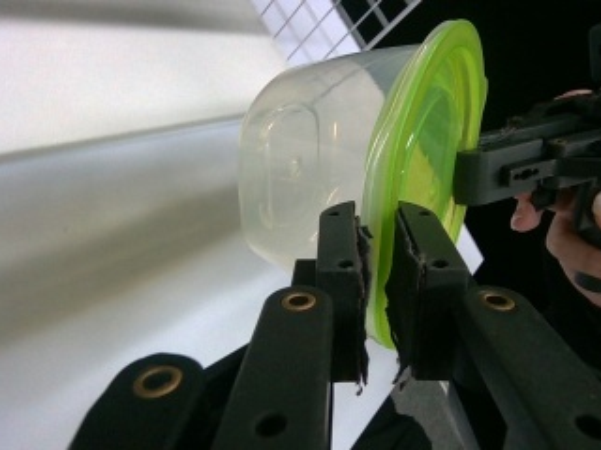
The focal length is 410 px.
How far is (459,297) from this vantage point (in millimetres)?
73

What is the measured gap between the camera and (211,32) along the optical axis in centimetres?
34.1

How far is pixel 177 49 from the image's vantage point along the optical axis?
0.31 meters

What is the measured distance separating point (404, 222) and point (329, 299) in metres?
0.04

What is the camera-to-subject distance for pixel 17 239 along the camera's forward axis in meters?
0.21

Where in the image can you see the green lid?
[427, 141]

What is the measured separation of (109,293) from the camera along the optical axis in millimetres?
227

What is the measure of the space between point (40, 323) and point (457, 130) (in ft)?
0.70

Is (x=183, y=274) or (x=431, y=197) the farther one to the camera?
(x=183, y=274)

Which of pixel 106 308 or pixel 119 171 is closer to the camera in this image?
pixel 106 308

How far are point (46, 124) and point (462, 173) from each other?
217mm

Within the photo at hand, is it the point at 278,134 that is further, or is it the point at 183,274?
the point at 183,274

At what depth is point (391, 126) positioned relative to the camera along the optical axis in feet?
0.33

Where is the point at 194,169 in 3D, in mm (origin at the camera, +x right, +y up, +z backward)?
(-74, 39, -294)

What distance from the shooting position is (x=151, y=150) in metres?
0.28

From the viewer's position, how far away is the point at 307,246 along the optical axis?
162 millimetres

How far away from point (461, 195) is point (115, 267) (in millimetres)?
187

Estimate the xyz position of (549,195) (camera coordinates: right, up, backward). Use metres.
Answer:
(0.128, 0.015, -0.199)
